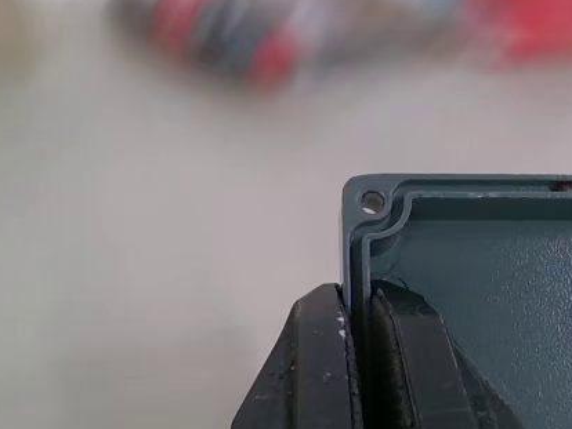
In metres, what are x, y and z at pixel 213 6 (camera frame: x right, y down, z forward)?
(-0.054, -0.155, 0.418)

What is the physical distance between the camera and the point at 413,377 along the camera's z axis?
64 millimetres

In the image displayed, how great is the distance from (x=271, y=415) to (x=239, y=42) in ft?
1.250

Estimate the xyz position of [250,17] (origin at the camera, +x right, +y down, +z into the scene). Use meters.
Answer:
(-0.026, -0.149, 0.425)

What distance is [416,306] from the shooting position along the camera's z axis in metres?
0.077

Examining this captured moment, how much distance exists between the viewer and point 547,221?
108 millimetres

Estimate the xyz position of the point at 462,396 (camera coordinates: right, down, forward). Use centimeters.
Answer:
(2.1, 2.2, 6.3)

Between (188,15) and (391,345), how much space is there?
1.282ft

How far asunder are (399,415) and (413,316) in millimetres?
16

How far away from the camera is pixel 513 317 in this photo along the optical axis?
103 mm

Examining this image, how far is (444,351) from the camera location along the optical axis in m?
0.068

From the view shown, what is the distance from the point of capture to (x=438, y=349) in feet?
0.224

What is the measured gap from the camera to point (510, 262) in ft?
0.347

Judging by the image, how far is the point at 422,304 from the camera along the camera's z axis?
0.078 m

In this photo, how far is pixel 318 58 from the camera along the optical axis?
17.18 inches
